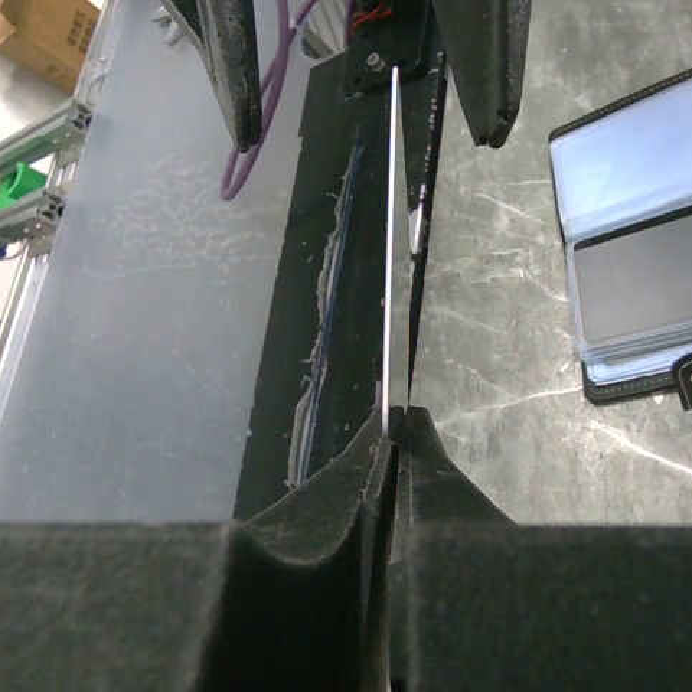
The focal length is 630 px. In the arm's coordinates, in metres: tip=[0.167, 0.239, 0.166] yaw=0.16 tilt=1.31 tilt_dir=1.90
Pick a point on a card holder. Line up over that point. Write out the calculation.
Card holder: pixel (662, 157)
Where the gripper would land: (612, 502)
Error right in the picture: about 0.047 m
Error up in the picture: about 0.154 m
Picture right, in the arm's axes = (cos(yaw), sin(yaw)) = (cos(0.16), sin(0.16)) = (0.987, 0.159)
Picture up, in the arm's axes = (-sin(yaw), cos(yaw)) = (-0.159, 0.987)
Move = error right * picture right + error up * picture up = 0.047 * (0.987, 0.159) + 0.154 * (-0.159, 0.987) = (0.022, 0.159) m
New position = tip + move = (0.167, 0.239) + (0.022, 0.159) = (0.189, 0.398) m
Length of the move = sqrt(0.022^2 + 0.159^2) = 0.161 m
Lined up already (within 0.02 m)? 0.161 >= 0.02, so no
